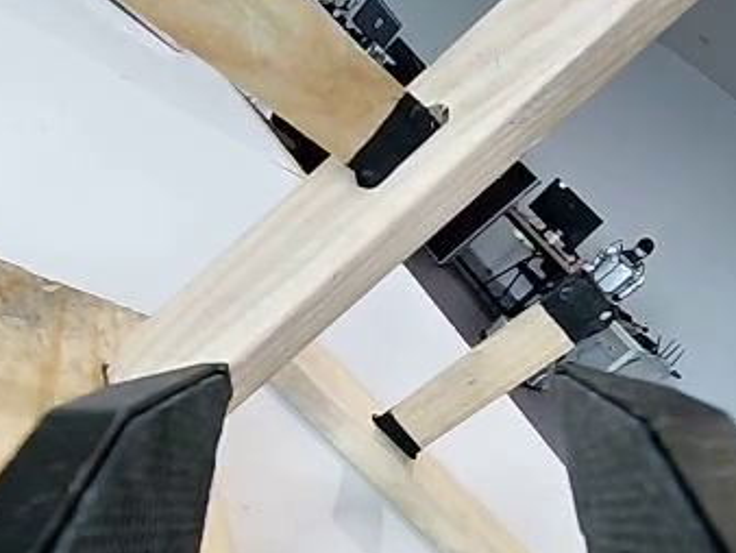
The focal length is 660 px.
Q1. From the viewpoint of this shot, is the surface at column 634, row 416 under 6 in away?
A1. yes

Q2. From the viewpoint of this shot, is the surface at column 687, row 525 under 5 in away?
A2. yes

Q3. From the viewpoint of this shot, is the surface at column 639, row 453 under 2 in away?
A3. no

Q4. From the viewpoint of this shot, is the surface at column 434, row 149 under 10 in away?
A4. yes

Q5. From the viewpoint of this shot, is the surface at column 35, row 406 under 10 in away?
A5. yes

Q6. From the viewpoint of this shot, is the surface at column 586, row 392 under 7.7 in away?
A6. yes

